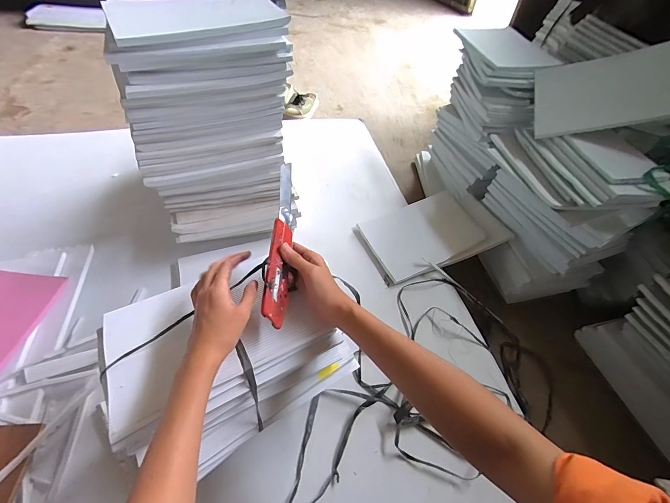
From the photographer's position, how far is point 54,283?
2.130 ft

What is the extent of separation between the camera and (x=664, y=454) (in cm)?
64.7

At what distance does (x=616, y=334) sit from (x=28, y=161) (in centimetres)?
164.1

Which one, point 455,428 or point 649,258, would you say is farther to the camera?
point 649,258

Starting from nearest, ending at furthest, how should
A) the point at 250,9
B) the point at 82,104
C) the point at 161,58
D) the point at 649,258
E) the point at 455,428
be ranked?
the point at 455,428 → the point at 161,58 → the point at 250,9 → the point at 649,258 → the point at 82,104

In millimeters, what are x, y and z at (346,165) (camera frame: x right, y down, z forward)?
(37, -274, 1037)

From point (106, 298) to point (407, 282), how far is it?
64.5 cm

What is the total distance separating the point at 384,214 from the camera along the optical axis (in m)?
0.894

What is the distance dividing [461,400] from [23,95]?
1882 millimetres

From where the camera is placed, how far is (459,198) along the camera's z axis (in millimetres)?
962

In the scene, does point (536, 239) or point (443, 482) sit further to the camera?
point (536, 239)

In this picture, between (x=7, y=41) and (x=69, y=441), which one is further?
(x=7, y=41)

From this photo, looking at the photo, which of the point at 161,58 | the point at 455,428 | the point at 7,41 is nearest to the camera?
the point at 455,428

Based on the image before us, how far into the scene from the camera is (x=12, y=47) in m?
1.616

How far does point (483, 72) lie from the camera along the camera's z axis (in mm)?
802

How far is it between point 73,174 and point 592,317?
146.7 centimetres

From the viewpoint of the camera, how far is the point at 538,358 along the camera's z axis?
74.3 centimetres

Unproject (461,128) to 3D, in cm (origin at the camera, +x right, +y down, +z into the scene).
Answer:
(37.3, -36.5, 96.7)

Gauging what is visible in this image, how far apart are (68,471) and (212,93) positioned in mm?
655

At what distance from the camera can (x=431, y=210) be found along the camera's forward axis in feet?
2.865

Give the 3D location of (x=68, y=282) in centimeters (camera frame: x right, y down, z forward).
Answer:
(-53.4, 6.3, 65.4)

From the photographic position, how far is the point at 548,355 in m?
0.749

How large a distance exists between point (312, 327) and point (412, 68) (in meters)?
1.775
